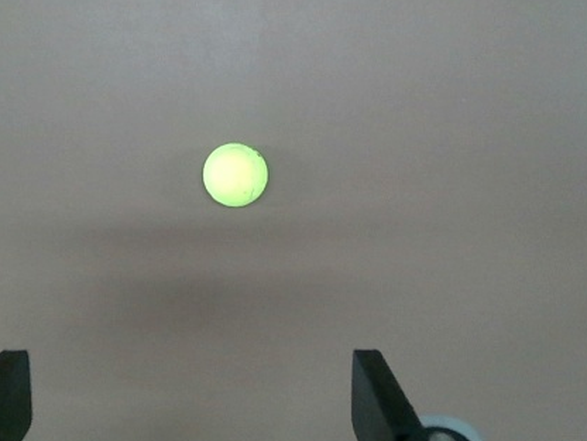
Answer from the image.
Does the hand's line of travel pass the small fuzzy yellow-green tennis ball at (233, 167) at a distance of 5 centimeters or less?
=> yes
How far off is the small fuzzy yellow-green tennis ball at (233, 167) from whoever took this picture? Use centimeters. Round it.
=> ~55 centimeters
